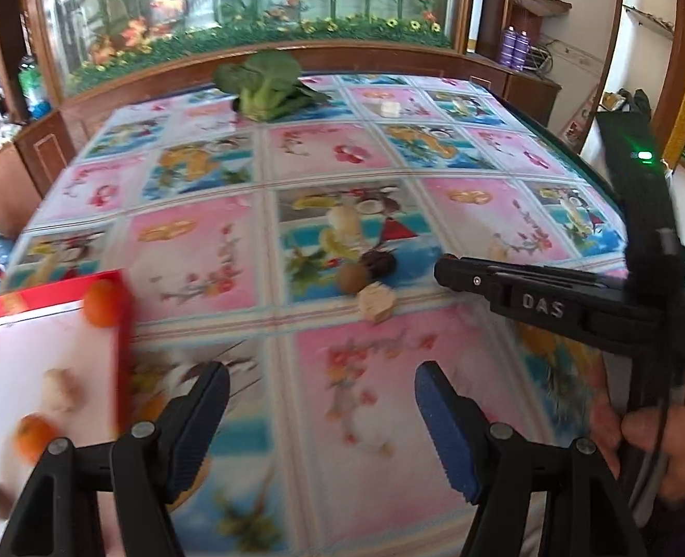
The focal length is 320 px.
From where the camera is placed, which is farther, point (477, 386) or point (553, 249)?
point (553, 249)

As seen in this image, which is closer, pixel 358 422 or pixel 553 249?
pixel 358 422

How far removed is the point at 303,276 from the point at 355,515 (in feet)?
0.512

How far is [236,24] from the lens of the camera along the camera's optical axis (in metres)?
0.905

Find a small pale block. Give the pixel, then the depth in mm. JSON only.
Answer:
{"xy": [388, 108], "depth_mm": 403}

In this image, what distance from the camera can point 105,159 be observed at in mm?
332

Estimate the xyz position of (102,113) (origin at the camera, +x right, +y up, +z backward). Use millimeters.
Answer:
(-959, 687, -891)

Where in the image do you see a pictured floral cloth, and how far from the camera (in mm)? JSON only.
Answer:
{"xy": [479, 152], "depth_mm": 372}

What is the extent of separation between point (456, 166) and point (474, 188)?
4.3cm

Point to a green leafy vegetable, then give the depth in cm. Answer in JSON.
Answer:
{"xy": [267, 85], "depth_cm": 35.7}

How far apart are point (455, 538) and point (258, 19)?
145.4 cm

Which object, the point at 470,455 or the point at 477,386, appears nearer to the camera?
the point at 470,455

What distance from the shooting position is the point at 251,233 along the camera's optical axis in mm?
246

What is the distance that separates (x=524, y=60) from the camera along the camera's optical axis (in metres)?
1.069

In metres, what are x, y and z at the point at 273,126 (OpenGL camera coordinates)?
(-0.089, 0.201, -0.380)

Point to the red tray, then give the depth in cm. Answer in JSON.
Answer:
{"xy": [120, 338], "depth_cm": 15.3}

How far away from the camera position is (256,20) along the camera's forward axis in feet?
3.009

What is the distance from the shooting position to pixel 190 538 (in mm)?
105

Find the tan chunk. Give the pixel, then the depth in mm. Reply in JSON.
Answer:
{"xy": [376, 303], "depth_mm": 193}

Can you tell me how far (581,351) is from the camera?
0.621ft

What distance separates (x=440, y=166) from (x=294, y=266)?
21.6cm

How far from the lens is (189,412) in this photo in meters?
0.076
